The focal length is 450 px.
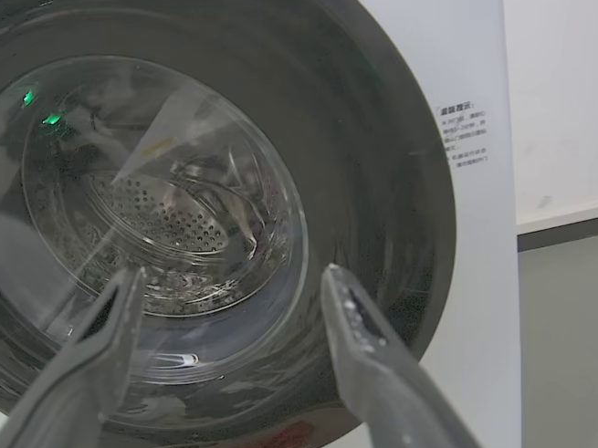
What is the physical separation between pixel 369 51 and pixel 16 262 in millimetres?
357

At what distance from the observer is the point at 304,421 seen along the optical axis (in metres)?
0.40

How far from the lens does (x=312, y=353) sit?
14.95 inches

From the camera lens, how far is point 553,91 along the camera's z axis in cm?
82.1

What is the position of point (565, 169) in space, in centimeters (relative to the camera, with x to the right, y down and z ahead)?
(46.1, -9.4, 87.4)

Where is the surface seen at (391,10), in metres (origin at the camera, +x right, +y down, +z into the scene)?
(0.053, -0.126, 0.287)

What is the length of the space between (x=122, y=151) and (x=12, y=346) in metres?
0.23

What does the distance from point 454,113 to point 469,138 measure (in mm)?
20

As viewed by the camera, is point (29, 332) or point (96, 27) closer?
point (96, 27)

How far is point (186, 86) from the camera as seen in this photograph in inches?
13.64

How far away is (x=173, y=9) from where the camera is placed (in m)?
0.28

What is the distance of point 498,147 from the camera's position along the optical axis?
0.32m

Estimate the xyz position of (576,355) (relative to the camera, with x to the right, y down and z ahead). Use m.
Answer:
(0.408, 0.196, 0.720)

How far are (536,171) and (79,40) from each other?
0.81 metres

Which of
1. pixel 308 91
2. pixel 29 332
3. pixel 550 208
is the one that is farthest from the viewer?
pixel 550 208

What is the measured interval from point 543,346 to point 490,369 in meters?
0.40

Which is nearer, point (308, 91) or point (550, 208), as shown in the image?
point (308, 91)

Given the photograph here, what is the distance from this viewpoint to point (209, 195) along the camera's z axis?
404mm

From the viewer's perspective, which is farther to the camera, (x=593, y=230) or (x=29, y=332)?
(x=593, y=230)

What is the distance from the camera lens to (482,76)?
30.2 centimetres

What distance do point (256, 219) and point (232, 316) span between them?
0.10m

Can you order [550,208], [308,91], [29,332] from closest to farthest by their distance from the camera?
[308,91]
[29,332]
[550,208]

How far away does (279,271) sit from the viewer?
0.40 metres
